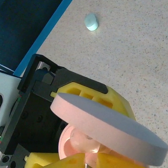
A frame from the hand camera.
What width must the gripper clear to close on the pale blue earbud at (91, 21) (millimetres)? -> Maybe 43 mm.
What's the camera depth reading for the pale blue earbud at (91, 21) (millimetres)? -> 521 mm.
